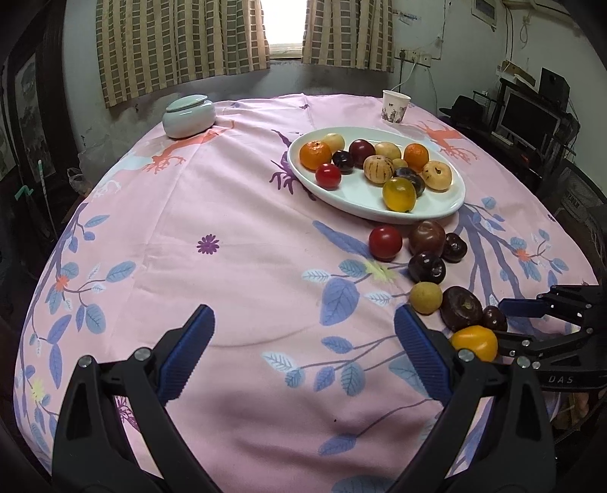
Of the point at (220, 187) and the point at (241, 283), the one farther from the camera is the point at (220, 187).
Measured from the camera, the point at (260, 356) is 6.0 in away.
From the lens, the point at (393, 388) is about 5.2 in away.
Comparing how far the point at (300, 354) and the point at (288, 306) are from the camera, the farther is the point at (288, 306).
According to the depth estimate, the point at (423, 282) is 6.8 in from the camera.
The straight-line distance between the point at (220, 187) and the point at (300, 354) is 9.4 in.
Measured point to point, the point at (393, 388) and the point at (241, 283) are 5.9 in apart.
